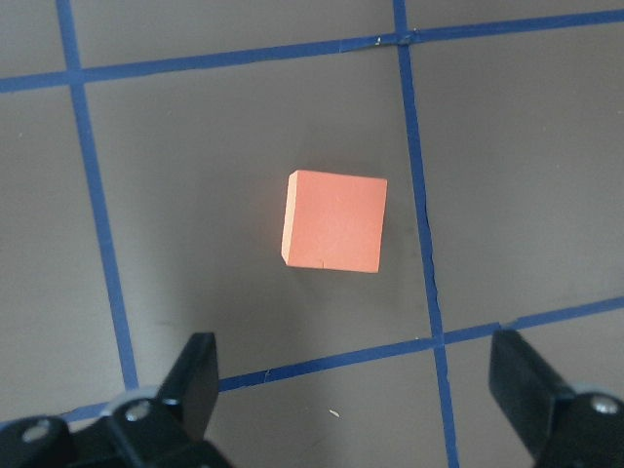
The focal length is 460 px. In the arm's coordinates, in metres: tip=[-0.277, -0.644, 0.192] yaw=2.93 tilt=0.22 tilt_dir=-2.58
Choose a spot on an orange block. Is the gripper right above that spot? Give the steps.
Orange block: pixel (334, 210)
Where the gripper would land: (301, 268)
Error right in the picture ≈ 0.016 m
Error up in the picture ≈ 0.045 m
Picture right, in the arm's axes = (cos(yaw), sin(yaw)) = (cos(2.93), sin(2.93)) = (-0.978, 0.210)
Picture up, in the arm's axes = (-sin(yaw), cos(yaw)) = (-0.210, -0.978)
Move = error right · picture right + error up · picture up = 0.016 · (-0.978, 0.210) + 0.045 · (-0.210, -0.978) = (-0.025, -0.041) m
Goal = tip + move = (-0.277, -0.644) + (-0.025, -0.041) = (-0.302, -0.685) m
Distance to move = √((-0.025)² + (-0.041)²) = 0.048 m
Lined up (within 0.02 m)? 0.048 ≥ 0.02, so no
